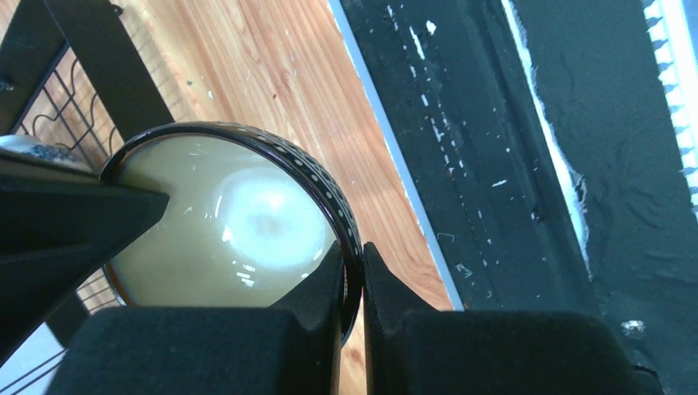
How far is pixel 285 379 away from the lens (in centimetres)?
3.6

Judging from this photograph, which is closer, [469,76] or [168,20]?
[469,76]

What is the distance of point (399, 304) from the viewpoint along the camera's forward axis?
0.08 m

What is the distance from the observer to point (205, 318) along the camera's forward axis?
0.03 m

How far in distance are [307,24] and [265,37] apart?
38 mm

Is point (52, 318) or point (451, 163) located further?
point (52, 318)

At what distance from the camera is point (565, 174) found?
0.676ft

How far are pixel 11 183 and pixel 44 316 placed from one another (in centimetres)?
4.9

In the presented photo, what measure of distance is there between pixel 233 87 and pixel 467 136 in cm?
19.4

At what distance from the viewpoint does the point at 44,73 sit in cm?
36.0

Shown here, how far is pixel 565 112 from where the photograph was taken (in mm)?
195

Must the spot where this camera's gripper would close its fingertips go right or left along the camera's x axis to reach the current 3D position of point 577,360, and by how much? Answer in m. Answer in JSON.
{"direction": "right", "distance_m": 0.020}

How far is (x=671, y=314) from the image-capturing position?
0.20 m

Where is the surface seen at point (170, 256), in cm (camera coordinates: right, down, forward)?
(-8.8, 2.6, 16.8)

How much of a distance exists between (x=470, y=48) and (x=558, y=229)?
0.12 m

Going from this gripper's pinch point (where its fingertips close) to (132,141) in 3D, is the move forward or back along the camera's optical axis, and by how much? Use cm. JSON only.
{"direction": "back", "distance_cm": 2.2}

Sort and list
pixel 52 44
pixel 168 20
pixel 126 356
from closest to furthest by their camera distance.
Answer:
pixel 126 356, pixel 168 20, pixel 52 44

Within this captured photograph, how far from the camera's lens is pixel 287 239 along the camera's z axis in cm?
17.3

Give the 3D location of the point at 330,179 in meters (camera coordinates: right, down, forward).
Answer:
(-0.009, -0.008, 0.132)

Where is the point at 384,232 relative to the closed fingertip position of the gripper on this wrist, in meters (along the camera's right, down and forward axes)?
(0.024, 0.006, 0.131)

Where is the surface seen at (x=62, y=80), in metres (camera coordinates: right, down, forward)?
(-0.300, -0.124, 0.360)

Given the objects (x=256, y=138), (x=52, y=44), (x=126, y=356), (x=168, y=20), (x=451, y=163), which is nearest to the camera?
(x=126, y=356)

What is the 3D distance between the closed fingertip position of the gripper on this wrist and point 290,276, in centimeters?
4.7

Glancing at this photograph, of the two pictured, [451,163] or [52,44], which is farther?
[52,44]

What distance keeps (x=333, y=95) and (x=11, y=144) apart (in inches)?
13.40

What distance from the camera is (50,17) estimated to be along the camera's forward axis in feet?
0.97

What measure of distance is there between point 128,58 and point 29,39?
0.10 metres
